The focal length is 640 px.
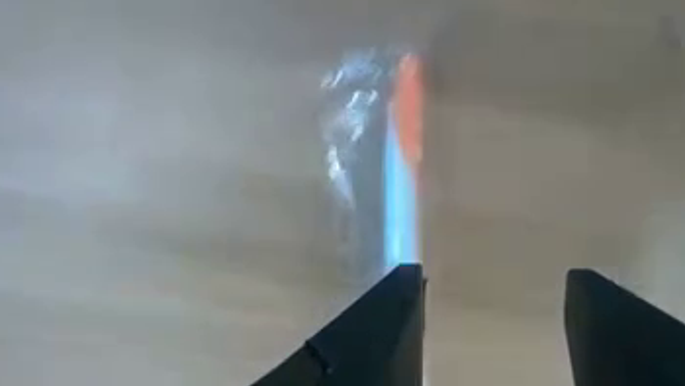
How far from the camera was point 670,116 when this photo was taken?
0.140 metres

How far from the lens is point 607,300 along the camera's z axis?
82 millimetres

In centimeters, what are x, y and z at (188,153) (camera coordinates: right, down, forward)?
(-3.4, -0.9, 15.0)

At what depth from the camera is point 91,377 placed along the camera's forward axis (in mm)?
158

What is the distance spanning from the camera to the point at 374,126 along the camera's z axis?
0.480ft

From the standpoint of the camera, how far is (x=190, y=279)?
0.154 metres

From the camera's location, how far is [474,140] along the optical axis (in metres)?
0.145

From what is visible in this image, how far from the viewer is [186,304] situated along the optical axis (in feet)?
0.506

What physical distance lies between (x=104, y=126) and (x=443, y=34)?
0.259ft

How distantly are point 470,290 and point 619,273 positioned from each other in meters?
0.036

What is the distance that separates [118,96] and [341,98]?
50mm

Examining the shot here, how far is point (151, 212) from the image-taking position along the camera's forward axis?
0.152 metres

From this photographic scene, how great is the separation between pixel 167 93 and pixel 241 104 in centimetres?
1.7

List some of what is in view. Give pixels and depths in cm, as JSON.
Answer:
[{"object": "wrapped orange toothbrush", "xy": [406, 163], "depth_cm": 14.7}]

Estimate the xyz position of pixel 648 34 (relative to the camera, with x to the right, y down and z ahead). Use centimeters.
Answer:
(7.1, -3.7, 13.9)
